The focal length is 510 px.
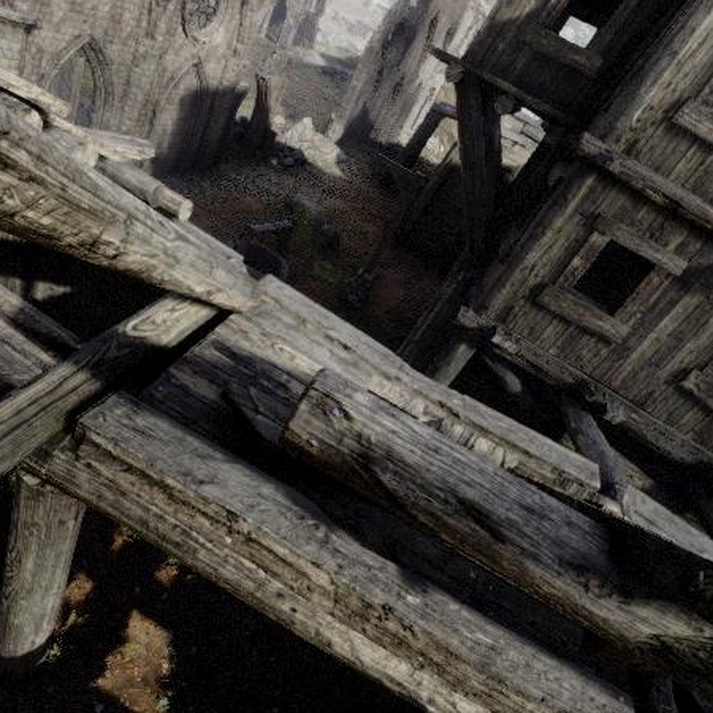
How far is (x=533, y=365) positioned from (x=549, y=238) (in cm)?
194

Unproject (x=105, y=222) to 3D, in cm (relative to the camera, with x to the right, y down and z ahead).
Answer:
(-114, -61, 232)

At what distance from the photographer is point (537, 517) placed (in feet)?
3.90

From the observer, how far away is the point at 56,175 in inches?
76.5

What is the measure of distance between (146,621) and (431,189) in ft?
60.0

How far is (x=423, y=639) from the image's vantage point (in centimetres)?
338

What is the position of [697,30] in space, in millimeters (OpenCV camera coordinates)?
(3959, -3771, 5615)

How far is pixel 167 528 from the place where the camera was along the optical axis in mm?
3645

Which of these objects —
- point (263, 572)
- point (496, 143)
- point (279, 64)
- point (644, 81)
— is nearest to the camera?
point (263, 572)

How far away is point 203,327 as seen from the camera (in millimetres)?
5967

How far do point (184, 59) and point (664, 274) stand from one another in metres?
15.2

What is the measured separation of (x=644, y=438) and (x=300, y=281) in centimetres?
1165

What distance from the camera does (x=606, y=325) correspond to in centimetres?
718

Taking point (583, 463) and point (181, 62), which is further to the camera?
point (181, 62)

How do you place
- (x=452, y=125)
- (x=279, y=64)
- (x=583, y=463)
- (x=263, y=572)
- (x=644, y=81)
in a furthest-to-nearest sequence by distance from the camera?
(x=452, y=125) > (x=279, y=64) > (x=644, y=81) > (x=583, y=463) > (x=263, y=572)

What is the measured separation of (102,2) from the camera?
12209 mm

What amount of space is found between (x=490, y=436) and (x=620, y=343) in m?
3.17

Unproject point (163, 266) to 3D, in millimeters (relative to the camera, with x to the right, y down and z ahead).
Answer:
(-1148, -540, 3059)

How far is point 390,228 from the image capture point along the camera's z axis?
613 inches

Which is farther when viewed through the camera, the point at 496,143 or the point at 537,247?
the point at 496,143

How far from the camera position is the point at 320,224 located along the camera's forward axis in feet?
66.4

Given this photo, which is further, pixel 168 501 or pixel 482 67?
pixel 482 67

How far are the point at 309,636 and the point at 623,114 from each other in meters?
6.68
